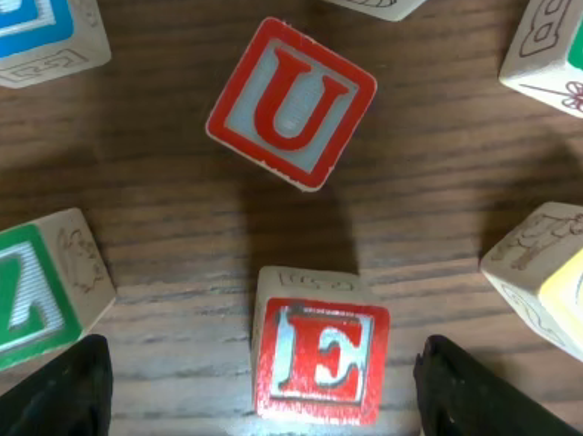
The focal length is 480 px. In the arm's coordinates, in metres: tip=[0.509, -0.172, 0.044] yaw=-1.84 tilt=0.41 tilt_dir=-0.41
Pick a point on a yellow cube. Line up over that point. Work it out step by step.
Yellow cube: at (577, 268)
Where the gripper would land: (251, 332)
Offset right in the image ≈ 0.077 m
Offset up in the image ≈ 0.016 m
Image right, in the arm's axes = (cos(yaw), sin(yaw)) = (cos(-1.84), sin(-1.84)) = (-0.266, -0.964)
Image up, in the arm's axes = (-sin(yaw), cos(yaw)) = (0.964, -0.266)
Move = offset right × image right + offset up × image up = 0.077 × (-0.266, -0.964) + 0.016 × (0.964, -0.266) = (-0.005, -0.078) m
Target = tip + move = (0.509, -0.172) + (-0.005, -0.078) = (0.504, -0.250) m
Length of the move = √((-0.005)² + (-0.078)²) = 0.078 m
Already lined up (within 0.02 m)? 0.078 ≥ 0.02, so no
